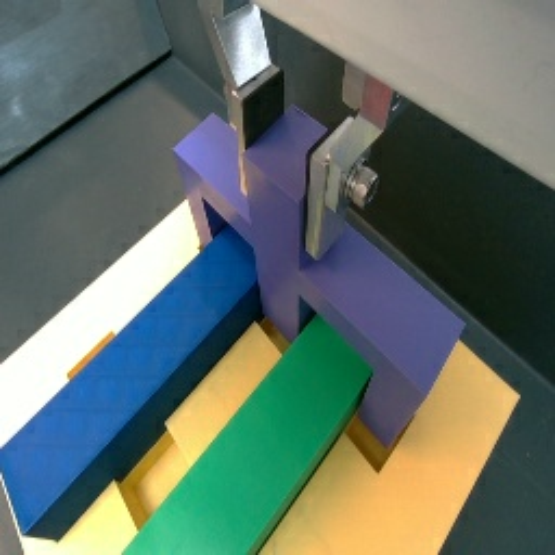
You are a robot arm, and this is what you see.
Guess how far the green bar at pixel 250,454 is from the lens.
Somewhere near 15.7 centimeters.
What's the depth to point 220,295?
Around 19.4 centimeters.
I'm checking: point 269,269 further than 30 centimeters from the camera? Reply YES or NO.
NO.
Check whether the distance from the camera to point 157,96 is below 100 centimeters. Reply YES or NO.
YES.
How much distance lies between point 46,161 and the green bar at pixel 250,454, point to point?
Around 36.3 centimeters, point to point.
